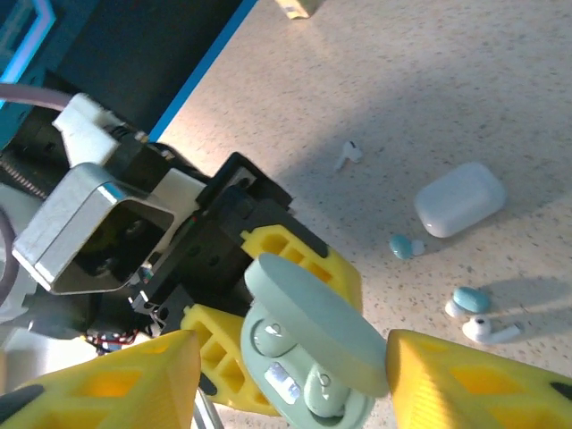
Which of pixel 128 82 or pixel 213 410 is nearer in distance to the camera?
pixel 213 410

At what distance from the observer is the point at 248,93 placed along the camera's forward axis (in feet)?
1.63

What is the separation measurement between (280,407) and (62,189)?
10.9 centimetres

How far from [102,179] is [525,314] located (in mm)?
252

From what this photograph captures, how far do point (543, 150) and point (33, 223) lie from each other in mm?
305

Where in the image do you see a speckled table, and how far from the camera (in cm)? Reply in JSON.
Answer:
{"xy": [500, 89], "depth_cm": 28.3}

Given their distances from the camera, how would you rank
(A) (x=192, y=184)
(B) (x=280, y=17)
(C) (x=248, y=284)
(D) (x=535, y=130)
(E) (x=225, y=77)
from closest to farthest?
(C) (x=248, y=284)
(A) (x=192, y=184)
(D) (x=535, y=130)
(B) (x=280, y=17)
(E) (x=225, y=77)

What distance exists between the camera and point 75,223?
0.373 ft

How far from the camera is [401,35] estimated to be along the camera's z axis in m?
0.36

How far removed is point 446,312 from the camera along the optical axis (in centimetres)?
25.0

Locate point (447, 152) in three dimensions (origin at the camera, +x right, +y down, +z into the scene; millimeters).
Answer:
(134, -55, 291)

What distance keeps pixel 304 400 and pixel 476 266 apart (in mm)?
182

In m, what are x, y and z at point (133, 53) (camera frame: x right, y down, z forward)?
(-0.259, -0.278, 0.583)

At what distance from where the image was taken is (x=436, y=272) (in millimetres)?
264

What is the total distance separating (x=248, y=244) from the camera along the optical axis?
15.6 centimetres

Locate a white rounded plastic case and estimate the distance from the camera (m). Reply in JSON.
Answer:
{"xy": [460, 199], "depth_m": 0.251}

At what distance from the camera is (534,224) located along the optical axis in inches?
9.32

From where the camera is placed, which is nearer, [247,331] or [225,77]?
[247,331]

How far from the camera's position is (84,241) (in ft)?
0.37
